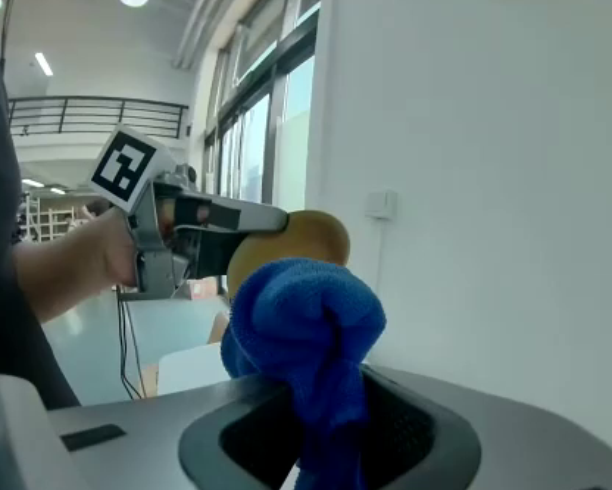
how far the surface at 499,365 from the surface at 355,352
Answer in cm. About 56.6cm.
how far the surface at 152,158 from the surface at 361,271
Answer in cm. About 65.7cm.
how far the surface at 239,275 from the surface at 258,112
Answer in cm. About 233.4cm.
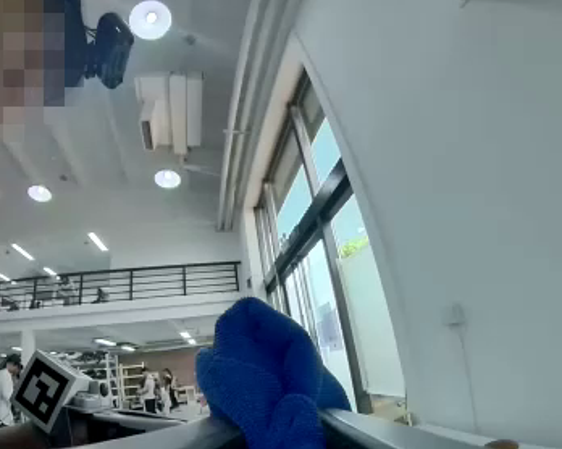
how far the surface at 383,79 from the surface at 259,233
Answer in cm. About 416.7cm.
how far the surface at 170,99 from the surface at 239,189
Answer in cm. About 222.2cm.
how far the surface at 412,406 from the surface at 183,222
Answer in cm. About 576.3cm.
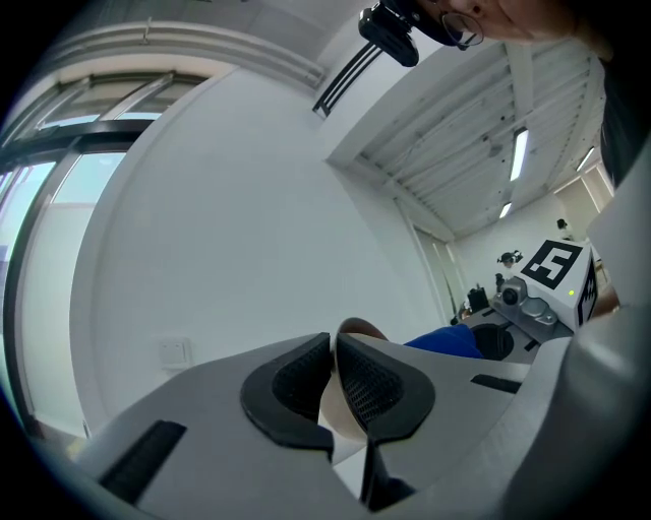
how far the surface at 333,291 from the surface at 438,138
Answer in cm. About 191.3cm.
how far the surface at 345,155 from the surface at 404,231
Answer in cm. About 101.5cm.
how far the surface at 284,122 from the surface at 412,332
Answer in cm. About 197.8cm.
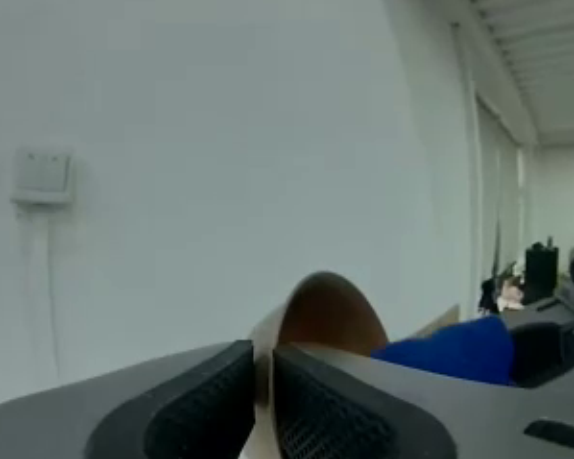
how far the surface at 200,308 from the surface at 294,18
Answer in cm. About 72.7cm.
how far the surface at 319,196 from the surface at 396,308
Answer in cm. About 56.1cm.
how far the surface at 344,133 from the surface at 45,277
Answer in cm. About 75.6cm.
